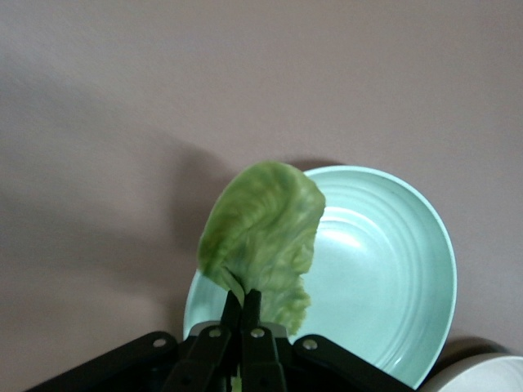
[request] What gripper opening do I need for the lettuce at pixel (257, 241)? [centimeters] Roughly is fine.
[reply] 6 cm
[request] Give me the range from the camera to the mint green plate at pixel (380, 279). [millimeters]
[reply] 229 mm
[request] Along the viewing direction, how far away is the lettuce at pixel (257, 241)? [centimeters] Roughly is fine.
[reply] 15 cm
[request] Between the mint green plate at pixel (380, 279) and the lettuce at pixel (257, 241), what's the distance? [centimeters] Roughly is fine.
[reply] 12 cm
